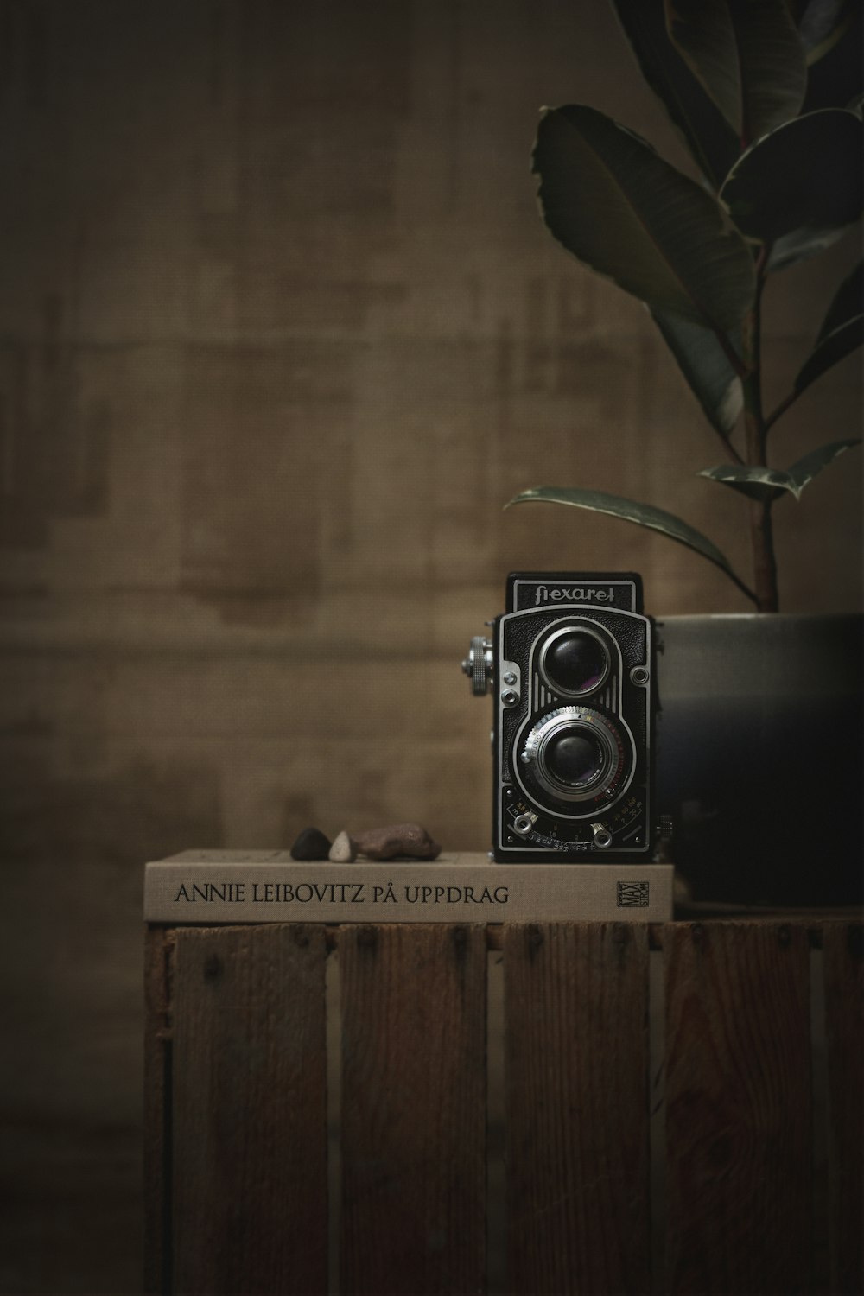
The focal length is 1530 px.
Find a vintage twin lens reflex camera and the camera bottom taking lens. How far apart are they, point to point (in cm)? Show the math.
Vintage twin lens reflex camera: pixel (568, 717), depth ≈ 72.7 cm
Camera bottom taking lens: pixel (573, 754), depth ≈ 72.6 cm
Offset in the image plane ≈ 1.8 cm
Depth offset = 72.7 - 72.6 = 0.1 cm
Total distance = √(offset in the image plane² + depth offset²) = √(1.8² + 0.1²) = 1.8 cm
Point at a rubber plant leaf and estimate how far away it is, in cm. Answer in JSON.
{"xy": [631, 515], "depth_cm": 77.8}
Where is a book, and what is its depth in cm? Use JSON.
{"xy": [397, 889], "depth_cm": 71.2}
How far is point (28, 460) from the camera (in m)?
0.974
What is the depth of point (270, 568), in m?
0.968
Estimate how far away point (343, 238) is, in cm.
98.1
